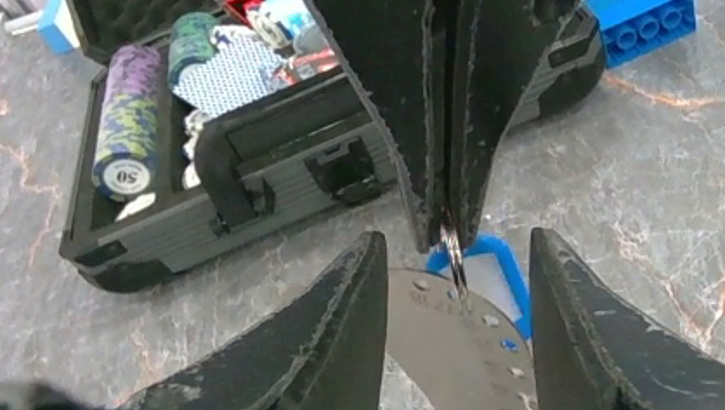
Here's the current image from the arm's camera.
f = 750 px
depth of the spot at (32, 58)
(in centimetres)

Close to 77.7 centimetres.

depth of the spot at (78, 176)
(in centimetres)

Close to 49.6 centimetres.

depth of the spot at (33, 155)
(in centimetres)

Close to 65.0 centimetres.

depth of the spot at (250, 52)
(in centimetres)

Close to 49.1 centimetres.

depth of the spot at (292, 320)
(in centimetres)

Close to 10.3 centimetres.

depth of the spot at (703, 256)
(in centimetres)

Close to 35.3 centimetres.

